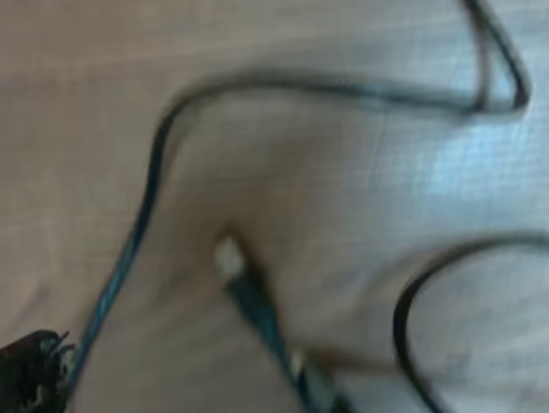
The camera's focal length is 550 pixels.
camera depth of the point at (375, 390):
23.4 centimeters
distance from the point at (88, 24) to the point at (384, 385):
20.2 centimeters
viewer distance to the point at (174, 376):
25.0 centimeters
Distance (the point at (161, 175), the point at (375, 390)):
13.0 centimeters
